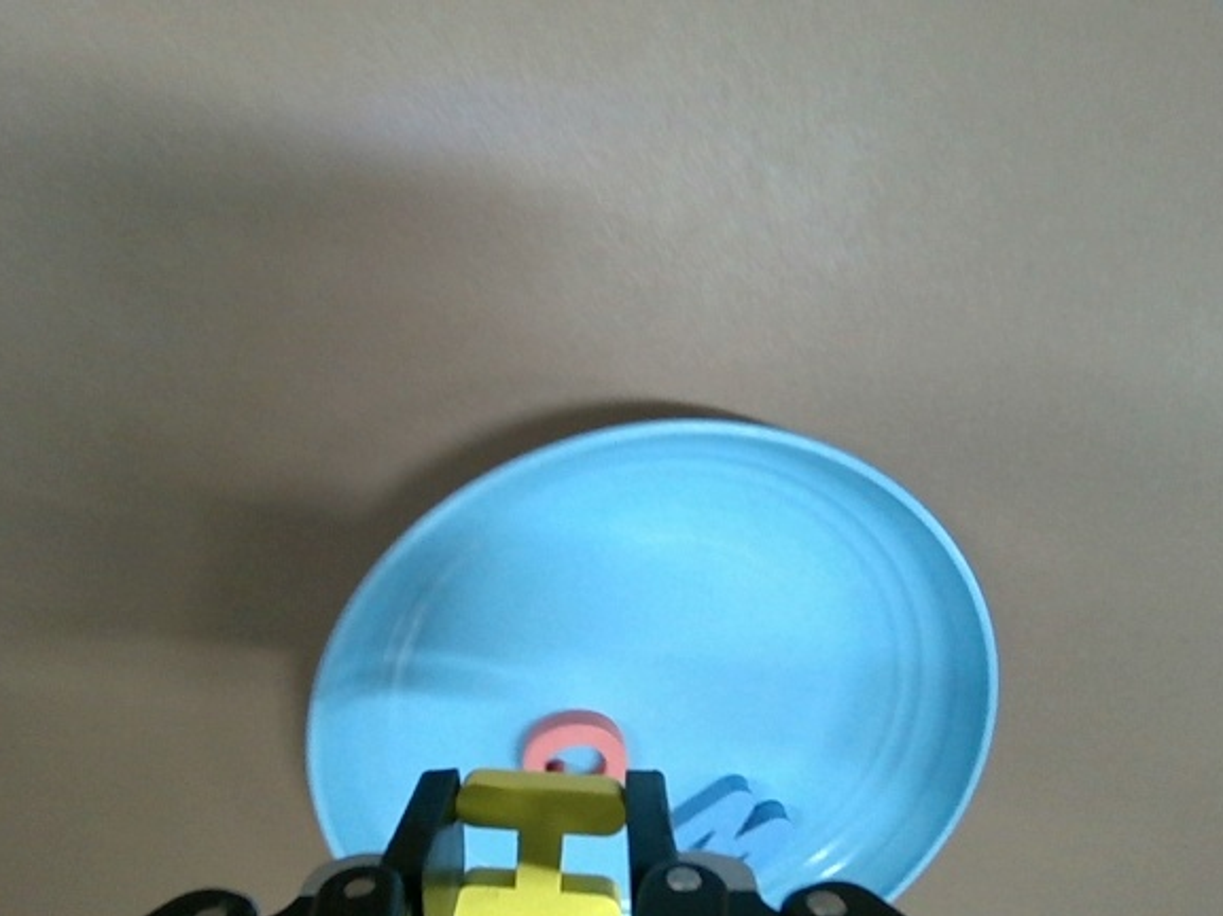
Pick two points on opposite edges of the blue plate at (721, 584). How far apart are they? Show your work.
Actual span ≈ 18.4 cm
Edge pixels: (344, 615), (995, 691)
Span in the image = √((995 − 344)² + (691 − 615)²) = 655 px
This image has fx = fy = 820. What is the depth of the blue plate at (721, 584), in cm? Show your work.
Depth = focal length × actual span ÷ span in the image = 820 × 18.4 ÷ 655 = 23.0 cm
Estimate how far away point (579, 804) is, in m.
0.148
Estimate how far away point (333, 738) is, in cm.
22.2
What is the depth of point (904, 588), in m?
0.242
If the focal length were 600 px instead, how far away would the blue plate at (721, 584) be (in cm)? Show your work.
Depth = focal length × actual span ÷ span in the image = 600 × 18.4 ÷ 655 = 16.9 cm
